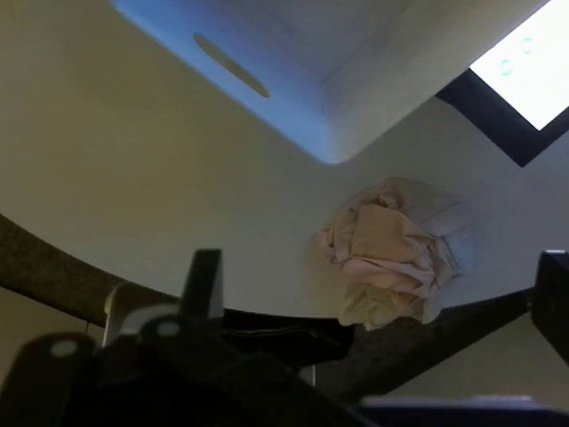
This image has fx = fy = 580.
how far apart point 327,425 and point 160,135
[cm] ~71.8cm
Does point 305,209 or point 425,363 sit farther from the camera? Point 425,363
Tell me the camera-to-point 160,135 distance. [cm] ~76.8cm
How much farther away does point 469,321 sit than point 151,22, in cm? ~162.1cm
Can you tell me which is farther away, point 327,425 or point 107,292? Point 107,292
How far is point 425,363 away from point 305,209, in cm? ~160.8cm
